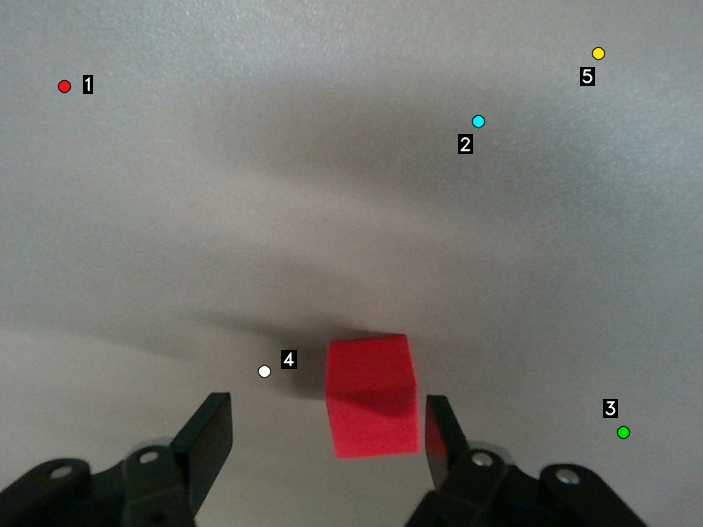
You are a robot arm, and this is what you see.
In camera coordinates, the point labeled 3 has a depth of nineteen centimetres.
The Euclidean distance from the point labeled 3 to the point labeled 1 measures twenty-six centimetres.
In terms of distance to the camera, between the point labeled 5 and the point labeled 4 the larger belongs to the point labeled 4.
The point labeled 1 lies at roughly fourteen centimetres from the camera.
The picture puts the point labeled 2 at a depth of fourteen centimetres.
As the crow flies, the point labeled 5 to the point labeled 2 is four centimetres.
